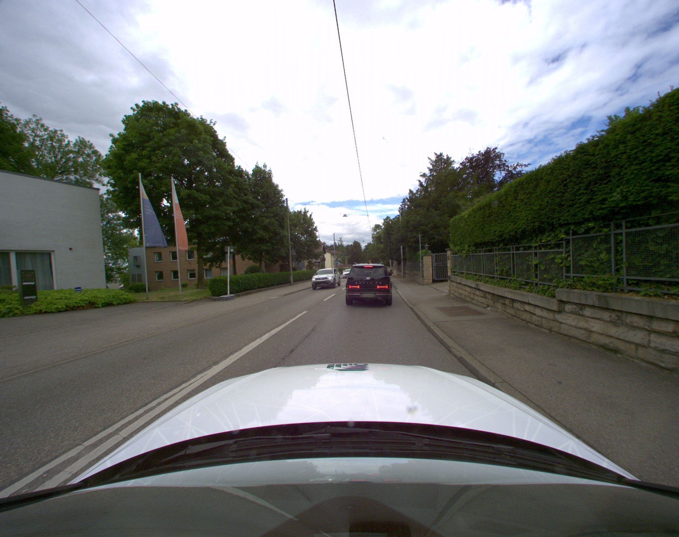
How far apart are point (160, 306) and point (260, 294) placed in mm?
6172

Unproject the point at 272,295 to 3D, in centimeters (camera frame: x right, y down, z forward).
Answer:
(-470, 183, 1655)

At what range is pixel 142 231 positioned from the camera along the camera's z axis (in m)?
17.5

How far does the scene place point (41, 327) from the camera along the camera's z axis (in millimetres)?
8403

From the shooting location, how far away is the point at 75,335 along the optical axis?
7.40m

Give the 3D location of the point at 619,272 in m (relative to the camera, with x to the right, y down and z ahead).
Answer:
(3.91, 0.08, 3.60)

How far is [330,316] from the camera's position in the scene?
8.13m

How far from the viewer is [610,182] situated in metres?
3.52

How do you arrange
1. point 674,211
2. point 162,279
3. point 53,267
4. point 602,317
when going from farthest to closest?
point 162,279 > point 53,267 > point 602,317 > point 674,211

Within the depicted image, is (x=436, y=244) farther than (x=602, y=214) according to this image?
Yes

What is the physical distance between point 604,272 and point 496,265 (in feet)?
10.3

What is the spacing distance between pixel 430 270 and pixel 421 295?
577 cm

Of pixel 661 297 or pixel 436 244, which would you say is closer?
pixel 661 297

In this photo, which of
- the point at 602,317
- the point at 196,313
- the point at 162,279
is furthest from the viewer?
the point at 162,279

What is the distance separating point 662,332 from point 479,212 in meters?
4.98

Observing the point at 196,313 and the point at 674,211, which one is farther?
the point at 196,313

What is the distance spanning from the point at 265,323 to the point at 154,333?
3.01 m

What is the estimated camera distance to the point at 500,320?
238 inches

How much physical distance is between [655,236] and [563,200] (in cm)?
132

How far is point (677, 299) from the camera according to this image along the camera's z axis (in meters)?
2.90

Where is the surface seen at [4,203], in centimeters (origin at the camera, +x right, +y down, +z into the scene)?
(-1835, -339, 1373)

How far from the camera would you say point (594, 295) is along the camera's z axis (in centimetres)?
380

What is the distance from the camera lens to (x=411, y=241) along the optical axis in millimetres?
19911
